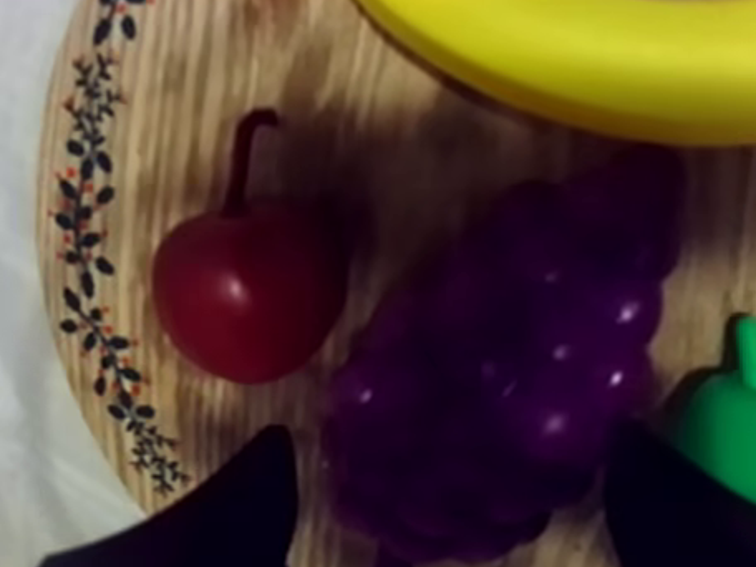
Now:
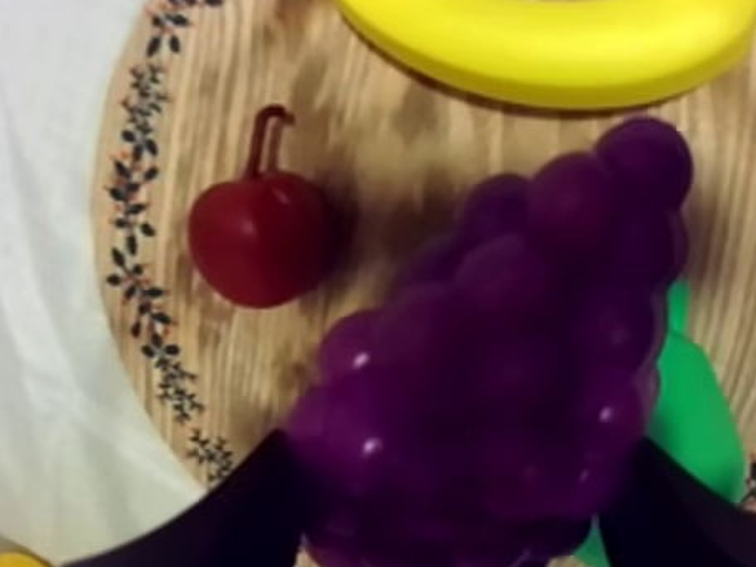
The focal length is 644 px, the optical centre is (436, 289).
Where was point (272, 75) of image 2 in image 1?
[257, 65]
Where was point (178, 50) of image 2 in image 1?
[133, 35]
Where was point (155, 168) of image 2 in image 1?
[109, 188]
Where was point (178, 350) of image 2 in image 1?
[152, 412]
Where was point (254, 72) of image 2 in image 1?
[233, 61]
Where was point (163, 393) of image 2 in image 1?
[138, 460]
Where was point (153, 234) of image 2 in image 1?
[112, 272]
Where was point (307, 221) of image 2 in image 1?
[314, 271]
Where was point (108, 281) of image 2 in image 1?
[62, 327]
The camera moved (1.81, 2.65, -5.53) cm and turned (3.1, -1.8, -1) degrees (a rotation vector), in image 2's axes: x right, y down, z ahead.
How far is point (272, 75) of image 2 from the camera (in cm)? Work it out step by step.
In image 1: (257, 65)
Lens distortion: too large to triangulate
Estimated depth ≈ 23.4 cm
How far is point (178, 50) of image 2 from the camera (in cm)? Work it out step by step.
In image 1: (133, 35)
Lens distortion: too large to triangulate
Estimated depth ≈ 23.6 cm
